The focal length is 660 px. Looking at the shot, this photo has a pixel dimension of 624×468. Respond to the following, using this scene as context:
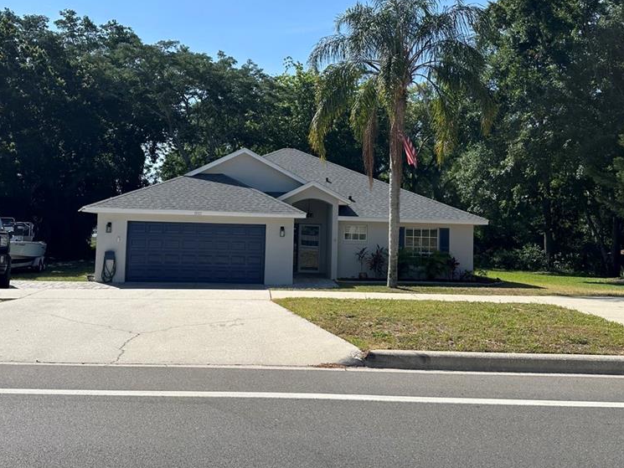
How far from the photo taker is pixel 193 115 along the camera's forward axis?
4105 centimetres

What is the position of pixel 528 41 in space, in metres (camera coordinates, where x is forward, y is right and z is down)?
(31.40, 10.24, -9.16)

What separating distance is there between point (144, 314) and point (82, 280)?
10558 millimetres

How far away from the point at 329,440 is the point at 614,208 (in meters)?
18.4

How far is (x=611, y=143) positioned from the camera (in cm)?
2247

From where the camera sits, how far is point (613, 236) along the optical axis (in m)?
37.4

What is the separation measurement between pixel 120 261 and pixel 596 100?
18.1 metres

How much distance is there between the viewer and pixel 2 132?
3436 cm

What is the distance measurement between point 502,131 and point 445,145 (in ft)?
39.4

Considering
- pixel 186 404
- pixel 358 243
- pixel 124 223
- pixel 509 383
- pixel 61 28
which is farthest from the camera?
pixel 61 28

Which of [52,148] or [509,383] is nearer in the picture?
[509,383]

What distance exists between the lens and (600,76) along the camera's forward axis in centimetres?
2415

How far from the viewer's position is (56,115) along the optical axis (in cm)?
3564

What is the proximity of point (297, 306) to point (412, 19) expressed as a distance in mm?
10545

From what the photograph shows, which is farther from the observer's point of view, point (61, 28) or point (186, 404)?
point (61, 28)

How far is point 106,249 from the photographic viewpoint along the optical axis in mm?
21002

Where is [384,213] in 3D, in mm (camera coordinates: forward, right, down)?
(25301, 2745, -779)

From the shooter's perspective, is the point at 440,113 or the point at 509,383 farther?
the point at 440,113

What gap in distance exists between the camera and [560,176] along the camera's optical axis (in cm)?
3362

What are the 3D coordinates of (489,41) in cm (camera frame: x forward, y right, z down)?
(2134, 573, -624)

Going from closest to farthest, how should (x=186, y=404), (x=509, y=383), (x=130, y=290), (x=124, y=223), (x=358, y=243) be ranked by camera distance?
1. (x=186, y=404)
2. (x=509, y=383)
3. (x=130, y=290)
4. (x=124, y=223)
5. (x=358, y=243)

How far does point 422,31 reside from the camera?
19578 mm

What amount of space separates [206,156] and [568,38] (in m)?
23.5
